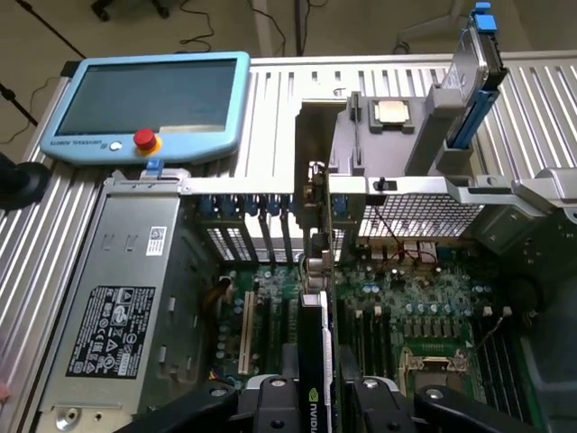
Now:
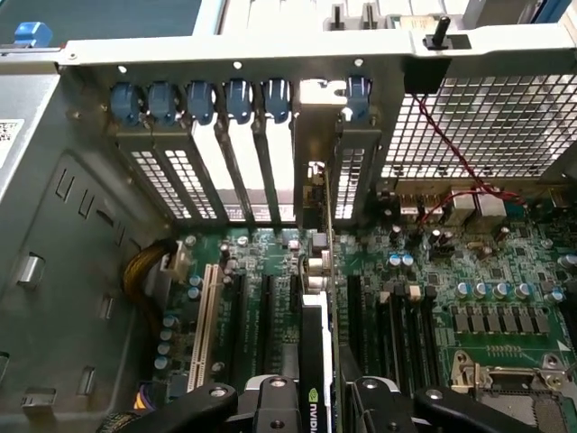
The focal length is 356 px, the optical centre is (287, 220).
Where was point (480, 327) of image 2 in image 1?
[419, 333]
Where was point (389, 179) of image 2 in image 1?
[363, 237]
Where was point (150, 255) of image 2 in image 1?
[218, 290]
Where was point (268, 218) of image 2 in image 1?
[284, 259]
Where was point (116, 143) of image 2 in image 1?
[200, 226]
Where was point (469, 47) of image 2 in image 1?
[396, 189]
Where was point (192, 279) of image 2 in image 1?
[236, 300]
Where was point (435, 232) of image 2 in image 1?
[394, 270]
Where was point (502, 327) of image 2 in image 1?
[432, 332]
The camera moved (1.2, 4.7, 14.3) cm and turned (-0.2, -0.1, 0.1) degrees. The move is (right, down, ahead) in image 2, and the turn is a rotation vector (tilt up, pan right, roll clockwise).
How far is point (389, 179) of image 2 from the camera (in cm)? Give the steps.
In image 1: (363, 237)
Lens distortion: small
Corrected for the turn = (363, 237) rotated by (0.2, 0.1, -0.1) degrees = (364, 236)
Shift in y = 236 − 179 = 57 px
Pixels from centre = 236 − 220 = 16 px
Depth = (focal length × move down − pixels from centre × move ahead) / shift = (356 × 4.7 − 16 × 14.3) / 57 = (1673.2 − 228.8) / 57 = 1444.4 / 57 = 25.3 cm
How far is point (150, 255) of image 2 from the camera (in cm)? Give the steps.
In image 1: (218, 290)
Lens distortion: small
Corrected for the turn = (218, 290) rotated by (0.2, 0.1, -0.1) degrees = (219, 289)
Shift in x = 219 − 150 = 69 px
Pixels from centre = 219 − 287 = -68 px
Depth = (focal length × move right − pixels from centre × move ahead) / shift = (356 × 1.2 − (-68) × 14.3) / 69 = (427.2 − (-972.4)) / 69 = 1399.6 / 69 = 20.3 cm
